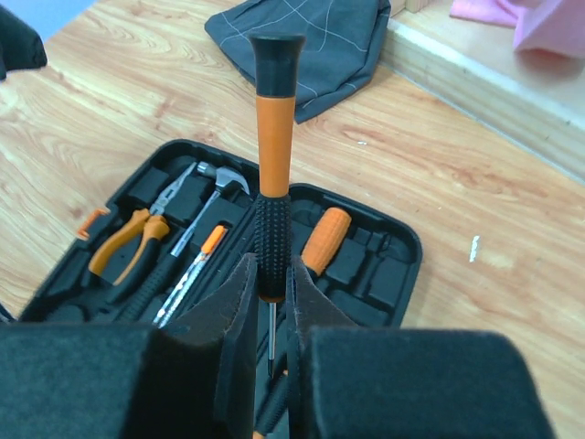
depth of the point at 567,391 (inches) ... 10
3D distance between the point at 403,268 and the point at 475,216 (inches) ... 4
the point at 441,123 to the point at 475,216 depth separation (inches) ... 2
the point at 526,190 camera distance (inches) ... 13
line length the point at 567,391 to the point at 403,99 (inches) ... 12
